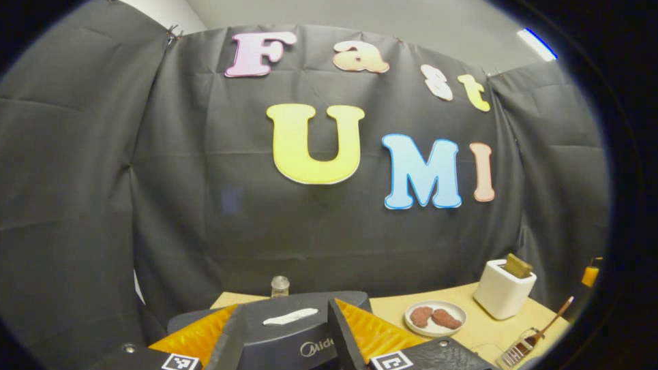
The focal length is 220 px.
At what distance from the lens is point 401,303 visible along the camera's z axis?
24.21 inches

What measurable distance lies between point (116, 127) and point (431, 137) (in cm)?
118.0

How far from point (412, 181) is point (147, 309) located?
1.22 metres

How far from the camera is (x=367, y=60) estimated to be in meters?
0.80

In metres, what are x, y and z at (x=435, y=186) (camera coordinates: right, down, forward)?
(0.417, -0.001, 0.779)

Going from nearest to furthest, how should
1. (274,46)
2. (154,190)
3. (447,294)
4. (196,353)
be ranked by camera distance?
1. (196,353)
2. (154,190)
3. (447,294)
4. (274,46)

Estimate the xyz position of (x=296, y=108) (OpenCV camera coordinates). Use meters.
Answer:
(-0.100, -0.301, 0.706)

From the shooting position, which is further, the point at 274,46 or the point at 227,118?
the point at 274,46

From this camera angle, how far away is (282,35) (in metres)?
0.74

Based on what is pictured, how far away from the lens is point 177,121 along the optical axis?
0.62m

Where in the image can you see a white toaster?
(504,287)

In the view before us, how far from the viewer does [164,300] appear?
0.58m

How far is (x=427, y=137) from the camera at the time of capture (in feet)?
2.58

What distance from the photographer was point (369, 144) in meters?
0.74

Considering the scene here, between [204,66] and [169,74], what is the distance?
16.6 centimetres

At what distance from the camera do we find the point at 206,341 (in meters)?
0.08

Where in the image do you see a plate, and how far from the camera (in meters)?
(435, 317), 0.465 meters

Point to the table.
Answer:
[484,330]

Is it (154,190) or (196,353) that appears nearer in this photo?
(196,353)

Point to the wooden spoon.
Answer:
(535,340)

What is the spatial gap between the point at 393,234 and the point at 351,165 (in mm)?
305

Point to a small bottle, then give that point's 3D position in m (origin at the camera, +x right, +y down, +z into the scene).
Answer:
(279,286), at (-0.110, 0.274, 0.455)
